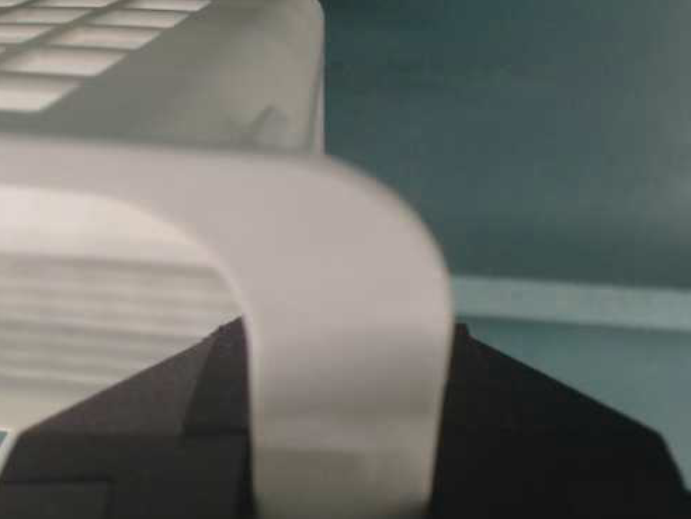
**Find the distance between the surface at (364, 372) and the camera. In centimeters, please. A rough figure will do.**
9 cm.

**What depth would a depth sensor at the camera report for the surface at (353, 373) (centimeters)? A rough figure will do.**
9 cm.

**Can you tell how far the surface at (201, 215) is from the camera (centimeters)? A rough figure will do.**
8 cm.

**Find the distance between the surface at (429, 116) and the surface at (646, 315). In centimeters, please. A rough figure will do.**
7 cm.

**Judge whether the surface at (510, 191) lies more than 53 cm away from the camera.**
No.

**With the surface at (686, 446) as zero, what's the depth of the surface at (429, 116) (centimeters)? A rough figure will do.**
-4 cm.

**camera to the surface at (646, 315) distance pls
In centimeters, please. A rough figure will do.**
23 cm.

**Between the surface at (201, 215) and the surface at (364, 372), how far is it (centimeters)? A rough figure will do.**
2 cm.

